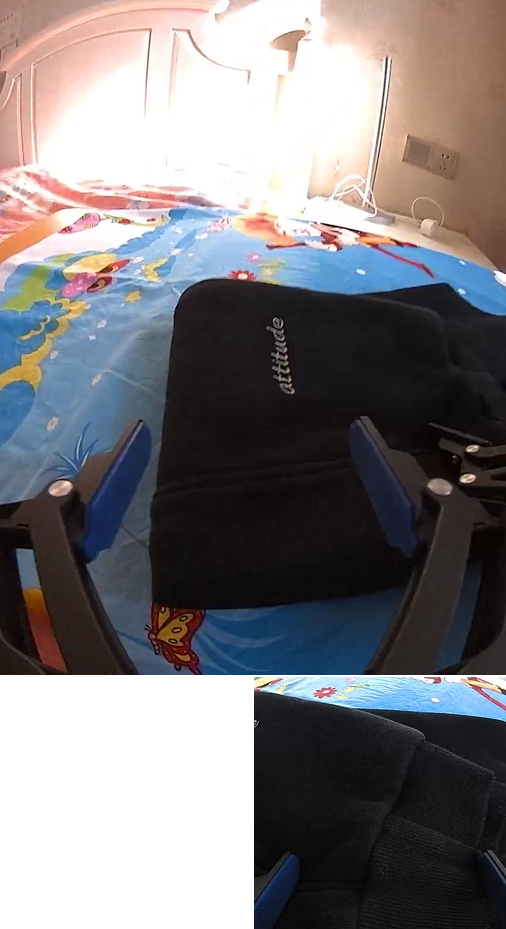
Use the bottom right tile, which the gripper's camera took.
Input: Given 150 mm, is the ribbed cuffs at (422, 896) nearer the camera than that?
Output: Yes
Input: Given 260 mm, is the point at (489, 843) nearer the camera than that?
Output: Yes
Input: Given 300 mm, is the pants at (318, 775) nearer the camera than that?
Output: Yes
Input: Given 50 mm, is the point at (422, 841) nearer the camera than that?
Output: No
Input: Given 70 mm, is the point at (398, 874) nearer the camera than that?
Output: No
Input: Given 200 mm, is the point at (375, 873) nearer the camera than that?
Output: Yes
